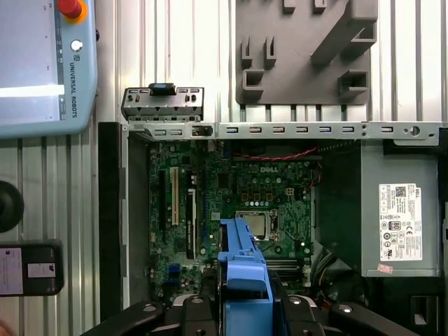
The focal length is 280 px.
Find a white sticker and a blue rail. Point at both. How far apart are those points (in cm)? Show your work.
White sticker: pixel (399, 218), depth ≈ 27.5 cm
Blue rail: pixel (243, 263), depth ≈ 12.8 cm
Offset in the image plane ≈ 16.7 cm
Depth offset = 27.5 - 12.8 = 14.7 cm
Distance = √(offset in the image plane² + depth offset²) = √(16.7² + 14.7²) = 22.2 cm
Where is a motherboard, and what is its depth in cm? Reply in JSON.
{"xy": [238, 190], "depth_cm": 41.6}
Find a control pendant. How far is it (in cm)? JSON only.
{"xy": [42, 63], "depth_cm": 39.9}
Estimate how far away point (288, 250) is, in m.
0.415
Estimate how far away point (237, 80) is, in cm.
43.2
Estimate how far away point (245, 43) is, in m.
0.415
